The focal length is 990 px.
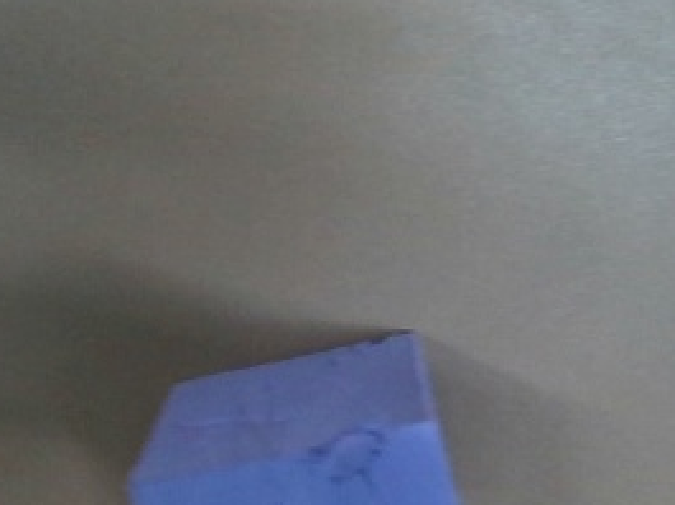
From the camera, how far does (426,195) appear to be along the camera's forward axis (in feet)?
0.769

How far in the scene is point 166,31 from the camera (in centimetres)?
22.8

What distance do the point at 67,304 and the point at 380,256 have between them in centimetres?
7.8

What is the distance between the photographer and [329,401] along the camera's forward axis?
0.682 feet

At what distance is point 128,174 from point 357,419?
8.5 centimetres

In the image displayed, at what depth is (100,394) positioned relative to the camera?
24.7 centimetres

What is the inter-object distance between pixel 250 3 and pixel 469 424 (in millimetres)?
114

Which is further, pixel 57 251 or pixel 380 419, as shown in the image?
pixel 57 251

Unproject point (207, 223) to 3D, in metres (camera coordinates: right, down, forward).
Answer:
(-0.031, -0.007, 0.237)

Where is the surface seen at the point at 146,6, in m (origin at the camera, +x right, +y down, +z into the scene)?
(-0.044, -0.056, 0.227)

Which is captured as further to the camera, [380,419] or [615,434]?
[615,434]

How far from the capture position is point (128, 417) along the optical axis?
248 mm

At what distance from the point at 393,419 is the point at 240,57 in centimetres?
9.2

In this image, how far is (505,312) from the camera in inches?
9.45

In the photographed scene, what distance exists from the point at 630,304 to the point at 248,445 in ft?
0.332

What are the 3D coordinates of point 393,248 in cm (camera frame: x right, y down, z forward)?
(1.3, -0.1, 23.7)

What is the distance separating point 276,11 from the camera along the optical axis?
227mm

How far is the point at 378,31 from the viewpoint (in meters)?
0.227

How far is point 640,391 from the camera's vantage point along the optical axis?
0.243 m

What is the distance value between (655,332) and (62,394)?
0.486ft
